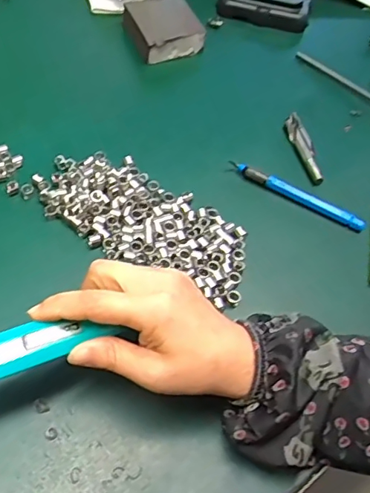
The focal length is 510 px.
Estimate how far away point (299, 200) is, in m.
0.441
